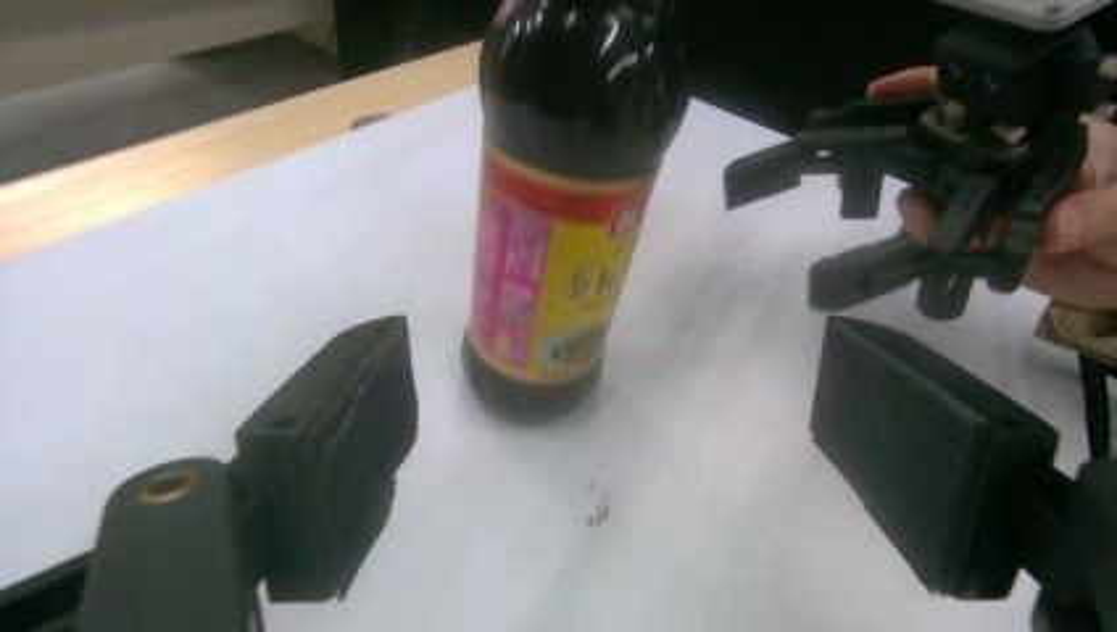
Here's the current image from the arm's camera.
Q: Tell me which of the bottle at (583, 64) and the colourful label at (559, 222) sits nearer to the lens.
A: The bottle
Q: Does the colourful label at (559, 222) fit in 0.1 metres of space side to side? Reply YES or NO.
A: YES
